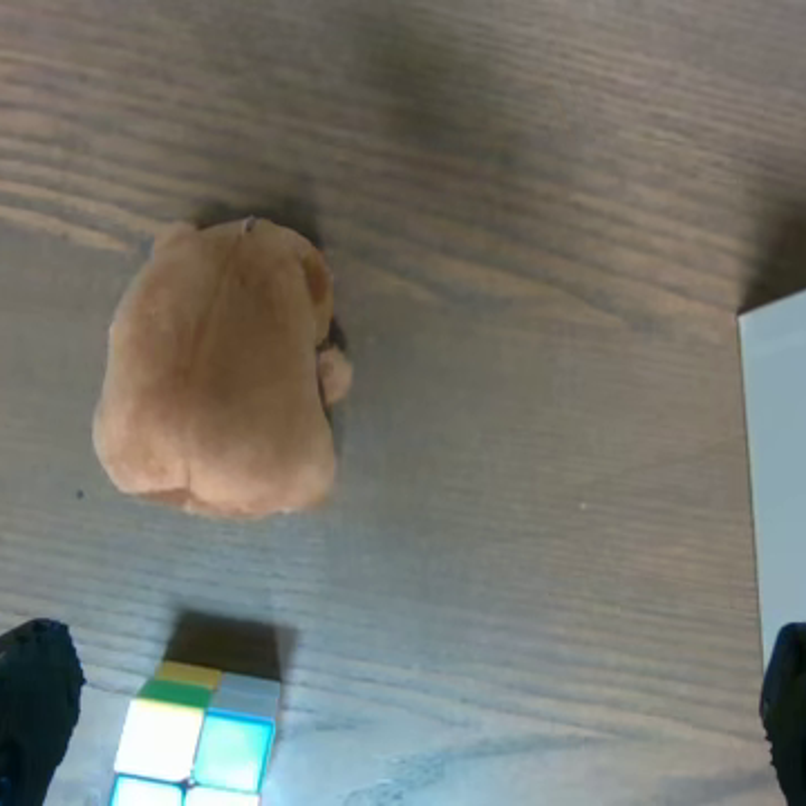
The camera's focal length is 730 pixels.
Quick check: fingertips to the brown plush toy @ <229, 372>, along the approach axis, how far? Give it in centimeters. 14.0 centimeters
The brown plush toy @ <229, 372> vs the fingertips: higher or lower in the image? Higher
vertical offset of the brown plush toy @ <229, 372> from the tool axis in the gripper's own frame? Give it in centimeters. Down by 2.0 centimeters
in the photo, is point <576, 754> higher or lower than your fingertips Lower
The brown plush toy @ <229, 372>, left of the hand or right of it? Left
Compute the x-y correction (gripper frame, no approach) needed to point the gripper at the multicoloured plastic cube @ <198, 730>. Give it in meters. Left by 0.074 meters; down by 0.141 meters
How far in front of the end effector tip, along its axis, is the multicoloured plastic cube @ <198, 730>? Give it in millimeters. 106 millimeters
